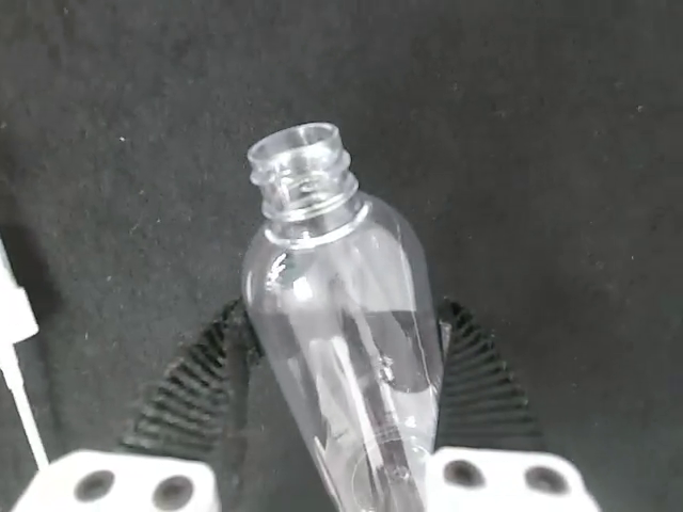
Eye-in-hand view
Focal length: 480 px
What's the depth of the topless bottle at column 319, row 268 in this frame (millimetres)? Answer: about 111 mm
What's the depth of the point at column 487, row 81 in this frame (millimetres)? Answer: about 169 mm
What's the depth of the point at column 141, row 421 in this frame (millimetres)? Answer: about 90 mm
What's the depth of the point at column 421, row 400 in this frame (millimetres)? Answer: about 124 mm
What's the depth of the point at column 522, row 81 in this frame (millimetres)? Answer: about 169 mm
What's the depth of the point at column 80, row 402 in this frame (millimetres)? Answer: about 186 mm
